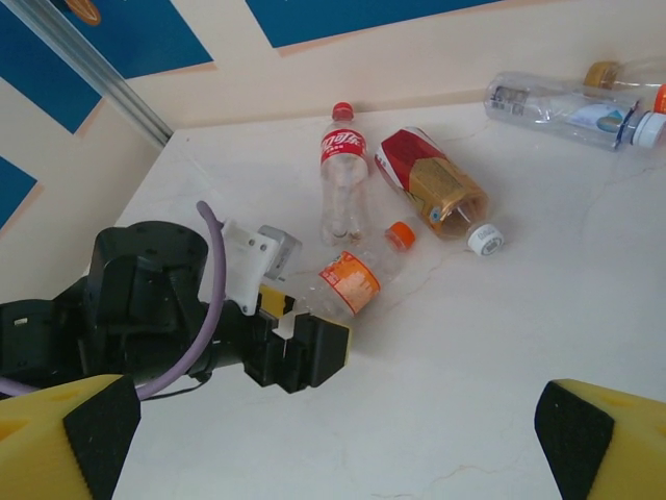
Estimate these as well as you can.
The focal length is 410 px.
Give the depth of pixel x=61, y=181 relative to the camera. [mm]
743 mm
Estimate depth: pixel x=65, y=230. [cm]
75.4 cm
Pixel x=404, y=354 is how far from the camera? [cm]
41.3 cm
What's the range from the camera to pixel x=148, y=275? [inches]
10.0 in
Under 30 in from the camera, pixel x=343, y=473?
yes
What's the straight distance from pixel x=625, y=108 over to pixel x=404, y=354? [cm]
33.0 cm
